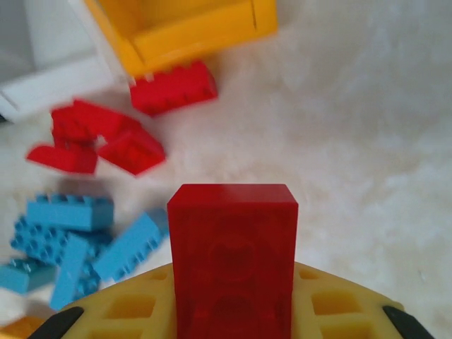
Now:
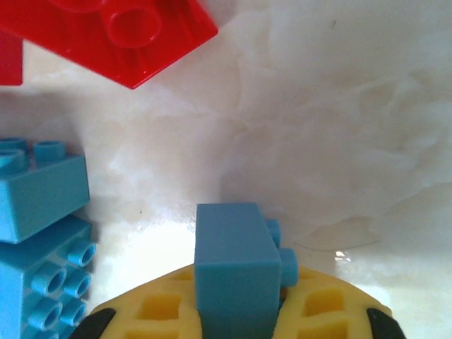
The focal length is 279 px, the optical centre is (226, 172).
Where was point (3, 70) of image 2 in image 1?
[91, 170]
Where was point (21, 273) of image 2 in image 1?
[87, 242]
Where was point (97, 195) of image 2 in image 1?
[117, 221]
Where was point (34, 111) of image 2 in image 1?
[96, 185]
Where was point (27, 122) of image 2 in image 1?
[93, 190]
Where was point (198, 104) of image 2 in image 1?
[160, 183]
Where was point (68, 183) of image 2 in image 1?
[107, 213]
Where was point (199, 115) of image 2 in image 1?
[160, 187]
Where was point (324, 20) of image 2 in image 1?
[200, 156]
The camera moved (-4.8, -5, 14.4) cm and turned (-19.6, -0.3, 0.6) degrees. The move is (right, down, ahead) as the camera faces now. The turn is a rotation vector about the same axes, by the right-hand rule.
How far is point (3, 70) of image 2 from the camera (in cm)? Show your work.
Same point in image 1: (91, 170)
Lens distortion: small
Without the rotation = (91, 170) rotated by (19.6, 0.3, -0.6) degrees = (84, 72)
Disparity in x = 84 - 3 = 81 px
Pixels from centre = 84 - 226 = -142 px
Depth = (focal length * move right - pixels from centre * move ahead) / disparity = (279 * (-4.8) - (-142) * 14.4) / 81 = (-1339.2 - (-2044.8)) / 81 = 705.6 / 81 = 8.7 cm
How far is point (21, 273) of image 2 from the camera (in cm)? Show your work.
Same point in image 1: (87, 242)
Lens distortion: small
Without the rotation = (87, 242) rotated by (19.6, 0.3, -0.6) degrees = (93, 146)
Disparity in y = 146 - 273 = -127 px
Pixels from centre = 146 - 172 = -26 px
Depth = (focal length * move down - pixels from centre * move ahead) / disparity = (279 * (-5) - (-26) * 14.4) / (-127) = (-1395 - (-374.4)) / (-127) = -1020.6 / (-127) = 8.0 cm
